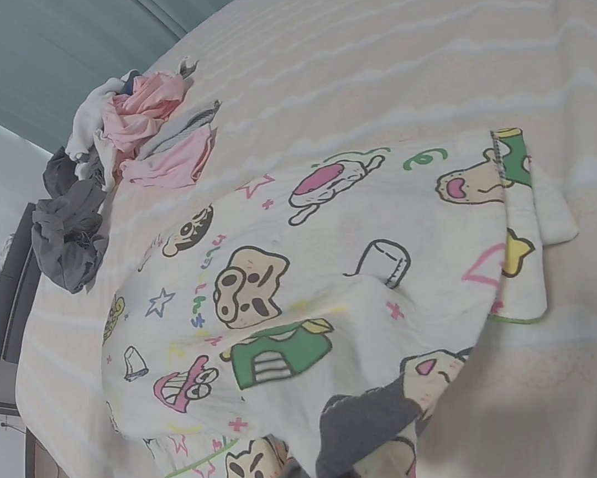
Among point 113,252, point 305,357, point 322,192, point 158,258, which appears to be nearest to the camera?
point 305,357

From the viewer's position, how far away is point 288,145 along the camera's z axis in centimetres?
26.0

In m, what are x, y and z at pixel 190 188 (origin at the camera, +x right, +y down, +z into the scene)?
(-0.124, -0.061, 0.327)

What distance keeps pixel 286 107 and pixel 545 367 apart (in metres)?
0.304

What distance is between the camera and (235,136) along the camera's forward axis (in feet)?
1.065

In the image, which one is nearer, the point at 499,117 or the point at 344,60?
the point at 499,117

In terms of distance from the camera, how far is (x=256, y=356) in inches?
3.70

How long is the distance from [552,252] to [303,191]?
0.132m

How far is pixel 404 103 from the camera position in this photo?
0.210 m

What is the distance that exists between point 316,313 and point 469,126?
15.9 cm

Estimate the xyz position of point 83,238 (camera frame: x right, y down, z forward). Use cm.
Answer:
(-38.8, -1.9, 45.6)

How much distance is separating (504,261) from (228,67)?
538 millimetres

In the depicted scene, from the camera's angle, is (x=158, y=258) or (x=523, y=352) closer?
(x=523, y=352)

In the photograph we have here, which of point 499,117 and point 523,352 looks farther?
point 499,117

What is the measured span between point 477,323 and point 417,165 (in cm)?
8.2

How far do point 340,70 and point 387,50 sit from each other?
51 mm

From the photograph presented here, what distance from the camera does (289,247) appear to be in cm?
14.4

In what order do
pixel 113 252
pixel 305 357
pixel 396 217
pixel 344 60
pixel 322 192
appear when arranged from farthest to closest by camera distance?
1. pixel 113 252
2. pixel 344 60
3. pixel 322 192
4. pixel 396 217
5. pixel 305 357

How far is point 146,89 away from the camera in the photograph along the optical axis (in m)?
0.507

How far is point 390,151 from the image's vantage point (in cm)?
15.5

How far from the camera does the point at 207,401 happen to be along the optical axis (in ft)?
0.419

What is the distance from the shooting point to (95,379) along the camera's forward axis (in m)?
0.290

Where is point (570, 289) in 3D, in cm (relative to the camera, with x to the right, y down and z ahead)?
(12.6, 1.6, 9.9)
